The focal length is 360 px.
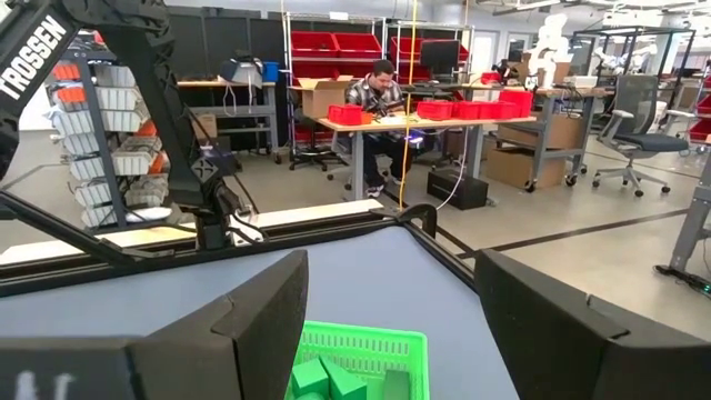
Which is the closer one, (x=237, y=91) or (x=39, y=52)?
(x=39, y=52)

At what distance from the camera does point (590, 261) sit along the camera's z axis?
7.232 feet

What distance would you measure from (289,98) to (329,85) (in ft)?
4.013

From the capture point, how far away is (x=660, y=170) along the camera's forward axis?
3958mm

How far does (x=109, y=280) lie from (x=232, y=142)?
370.2cm

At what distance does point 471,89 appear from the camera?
342.8 cm

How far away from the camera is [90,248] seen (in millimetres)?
539

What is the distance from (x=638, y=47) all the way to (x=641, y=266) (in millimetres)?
3671

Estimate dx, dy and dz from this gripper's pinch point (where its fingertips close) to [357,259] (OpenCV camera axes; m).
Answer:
(-0.011, 0.082, 0.513)

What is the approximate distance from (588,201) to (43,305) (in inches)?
142.63

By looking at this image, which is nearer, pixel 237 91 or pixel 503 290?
pixel 503 290

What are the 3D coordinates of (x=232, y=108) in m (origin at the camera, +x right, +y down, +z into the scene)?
(-1.333, -0.995, 3.822)

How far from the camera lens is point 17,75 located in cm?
32.2

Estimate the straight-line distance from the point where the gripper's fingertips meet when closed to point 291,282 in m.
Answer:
0.035

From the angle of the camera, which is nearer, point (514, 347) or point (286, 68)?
point (514, 347)

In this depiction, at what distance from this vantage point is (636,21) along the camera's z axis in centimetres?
442.8

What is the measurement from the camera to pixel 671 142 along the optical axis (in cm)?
317.6

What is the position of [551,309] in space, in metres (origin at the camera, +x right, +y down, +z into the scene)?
(0.038, 0.021, 0.070)

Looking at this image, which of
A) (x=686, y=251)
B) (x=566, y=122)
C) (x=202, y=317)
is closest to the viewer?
(x=202, y=317)

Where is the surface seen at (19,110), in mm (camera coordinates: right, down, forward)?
(-309, -83, 324)

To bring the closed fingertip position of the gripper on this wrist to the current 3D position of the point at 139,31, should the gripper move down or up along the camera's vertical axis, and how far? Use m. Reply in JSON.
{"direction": "up", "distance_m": 0.226}

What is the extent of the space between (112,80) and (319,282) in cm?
237.6

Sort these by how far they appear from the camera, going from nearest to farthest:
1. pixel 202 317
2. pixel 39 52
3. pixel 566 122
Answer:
pixel 202 317 → pixel 39 52 → pixel 566 122

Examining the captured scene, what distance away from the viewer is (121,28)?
1.399ft

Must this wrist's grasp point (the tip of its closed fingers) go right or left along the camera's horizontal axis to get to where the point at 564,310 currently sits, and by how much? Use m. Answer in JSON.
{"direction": "right", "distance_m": 0.028}

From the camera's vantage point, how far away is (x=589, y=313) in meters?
0.064

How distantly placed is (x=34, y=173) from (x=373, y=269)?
4.284 m
